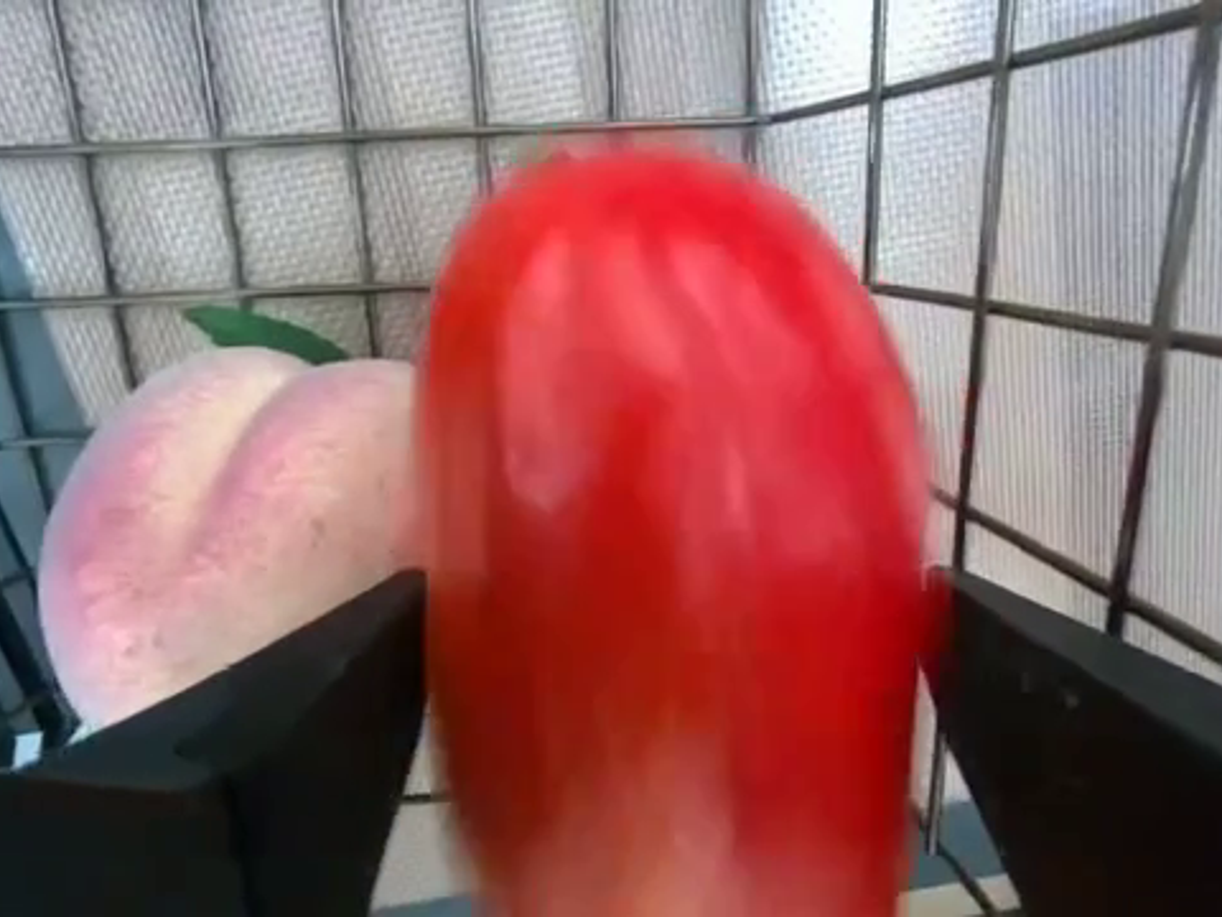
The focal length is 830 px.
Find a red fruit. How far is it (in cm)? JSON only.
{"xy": [655, 510], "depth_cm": 8.4}
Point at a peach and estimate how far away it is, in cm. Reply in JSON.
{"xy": [227, 533], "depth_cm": 11.4}
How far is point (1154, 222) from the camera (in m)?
0.164
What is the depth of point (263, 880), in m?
0.064
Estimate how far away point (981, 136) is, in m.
0.159
